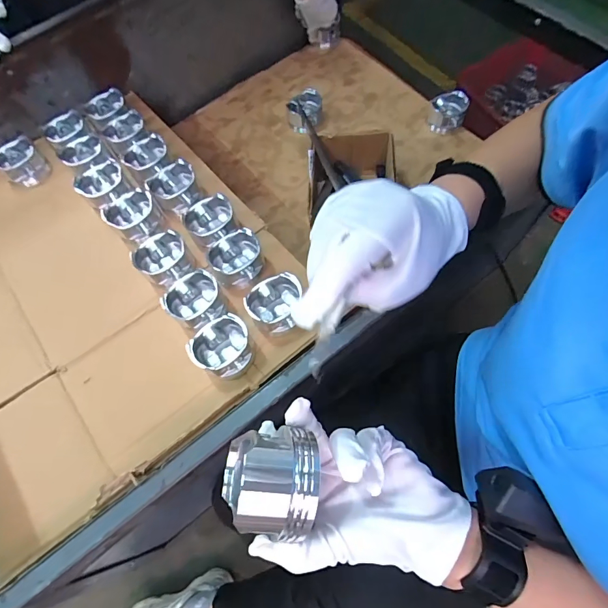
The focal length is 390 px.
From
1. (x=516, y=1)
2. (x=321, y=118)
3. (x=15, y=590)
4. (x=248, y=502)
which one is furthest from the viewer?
(x=321, y=118)

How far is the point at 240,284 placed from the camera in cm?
56.6

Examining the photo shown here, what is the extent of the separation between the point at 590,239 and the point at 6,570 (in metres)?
0.652

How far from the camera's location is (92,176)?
2.162 ft

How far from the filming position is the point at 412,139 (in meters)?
0.830

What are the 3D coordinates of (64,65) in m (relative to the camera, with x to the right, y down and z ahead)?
(-0.412, -0.408, 0.716)

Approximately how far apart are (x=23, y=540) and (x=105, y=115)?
668mm

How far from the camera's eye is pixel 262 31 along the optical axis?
0.892 meters

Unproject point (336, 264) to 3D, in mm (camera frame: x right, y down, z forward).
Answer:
(21, -24, 246)

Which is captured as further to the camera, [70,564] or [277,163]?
[277,163]

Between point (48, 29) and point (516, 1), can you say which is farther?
point (48, 29)

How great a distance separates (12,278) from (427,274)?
0.651m

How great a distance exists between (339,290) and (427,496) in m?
0.161

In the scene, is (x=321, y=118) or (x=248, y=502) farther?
(x=321, y=118)

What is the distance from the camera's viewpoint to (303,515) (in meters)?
0.248

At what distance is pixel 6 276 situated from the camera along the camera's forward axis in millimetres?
631

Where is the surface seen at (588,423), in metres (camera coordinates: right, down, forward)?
(0.172, 0.072, 0.226)

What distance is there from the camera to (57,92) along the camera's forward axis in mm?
723

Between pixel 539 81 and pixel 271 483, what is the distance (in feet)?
5.415

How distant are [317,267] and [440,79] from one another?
1.464m

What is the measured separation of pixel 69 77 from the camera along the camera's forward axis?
0.728m

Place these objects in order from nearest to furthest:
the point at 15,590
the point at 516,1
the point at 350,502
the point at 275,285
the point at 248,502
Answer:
1. the point at 248,502
2. the point at 350,502
3. the point at 15,590
4. the point at 275,285
5. the point at 516,1

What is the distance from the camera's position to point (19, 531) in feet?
1.477
